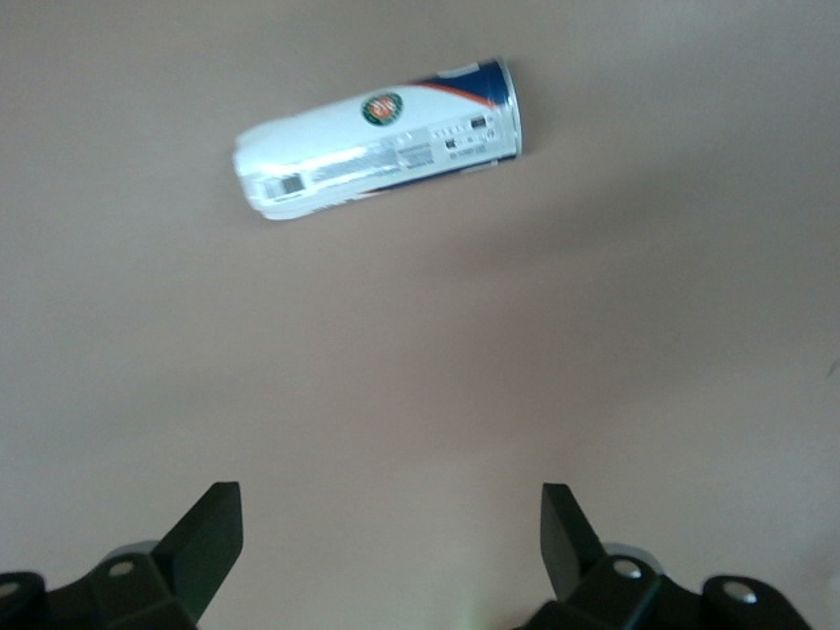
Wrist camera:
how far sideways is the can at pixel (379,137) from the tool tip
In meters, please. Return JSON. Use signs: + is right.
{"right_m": -0.02}

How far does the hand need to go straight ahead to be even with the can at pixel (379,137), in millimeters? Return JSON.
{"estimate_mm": 210}

